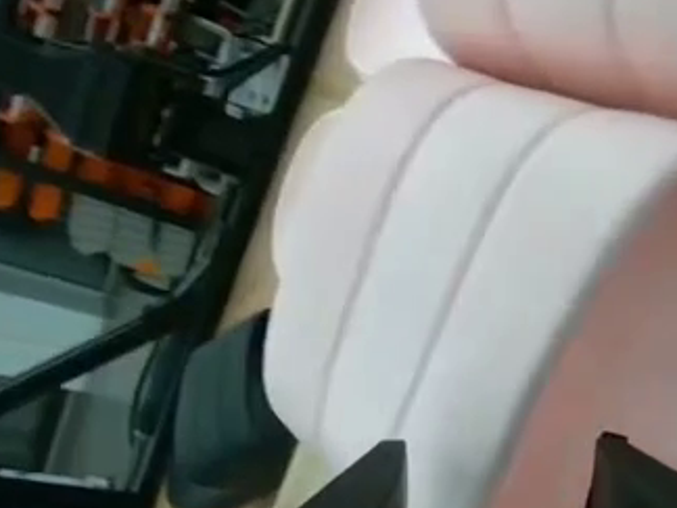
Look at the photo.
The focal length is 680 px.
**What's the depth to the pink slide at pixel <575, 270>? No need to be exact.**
Around 4 in.

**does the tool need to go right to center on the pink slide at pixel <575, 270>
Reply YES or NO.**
YES

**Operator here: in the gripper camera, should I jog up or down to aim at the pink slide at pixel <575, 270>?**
Nudge it up.

